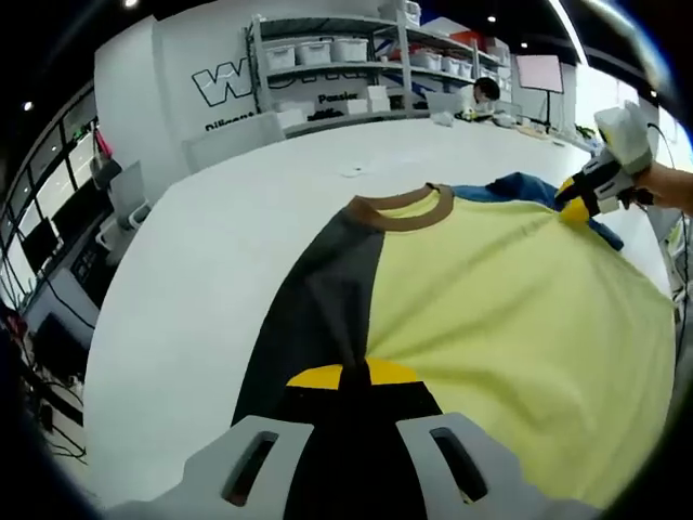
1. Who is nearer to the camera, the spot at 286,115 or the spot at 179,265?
The spot at 179,265.
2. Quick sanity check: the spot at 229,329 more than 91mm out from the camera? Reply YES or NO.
YES.
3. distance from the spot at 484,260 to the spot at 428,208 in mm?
About 93mm.
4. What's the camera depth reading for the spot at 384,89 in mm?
About 1956mm.
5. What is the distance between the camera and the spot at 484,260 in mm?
About 175mm.
